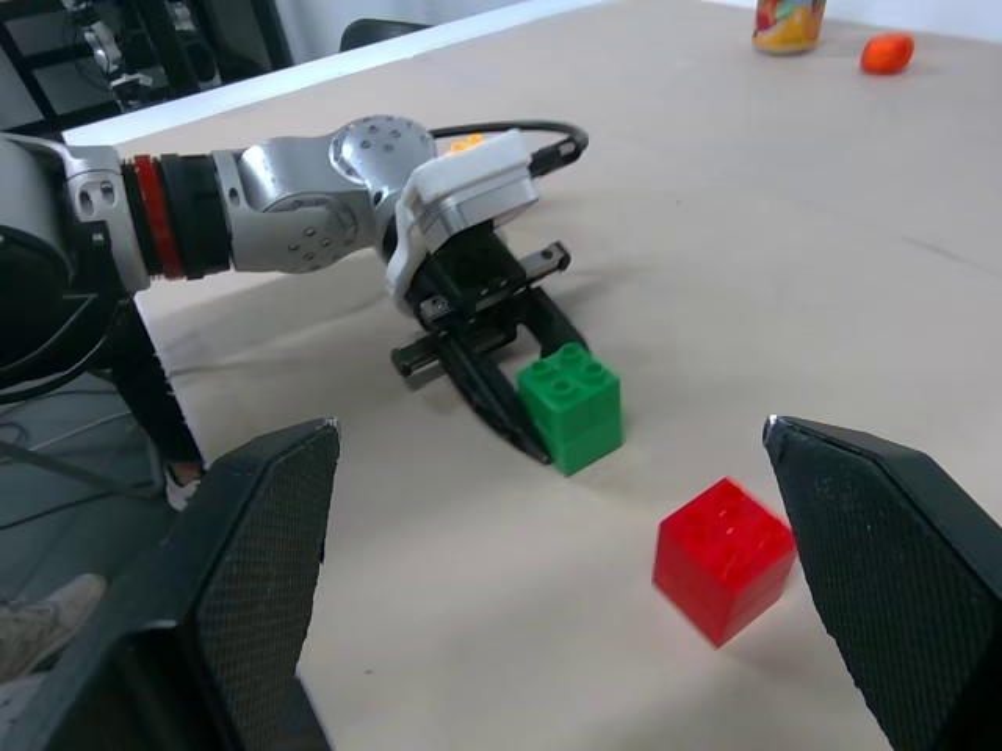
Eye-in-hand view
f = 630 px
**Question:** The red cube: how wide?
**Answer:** 42 millimeters

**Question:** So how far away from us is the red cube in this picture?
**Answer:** 177 millimeters

